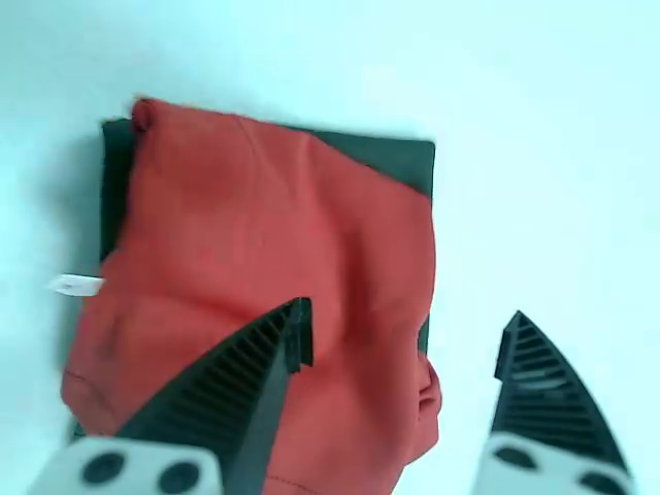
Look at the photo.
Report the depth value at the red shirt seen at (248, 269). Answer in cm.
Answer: Looks like 19.5 centimeters.
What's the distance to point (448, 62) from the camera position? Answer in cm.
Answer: That's 23.3 centimeters.
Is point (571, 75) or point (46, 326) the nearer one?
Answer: Point (46, 326), it seems.
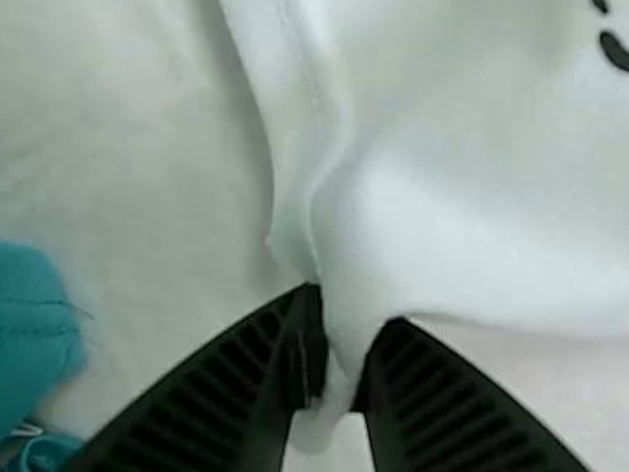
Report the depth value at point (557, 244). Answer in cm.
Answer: Looks like 14.3 centimeters.
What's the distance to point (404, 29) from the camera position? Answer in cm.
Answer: That's 14.6 centimeters.
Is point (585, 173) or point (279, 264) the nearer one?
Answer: Point (585, 173), it seems.
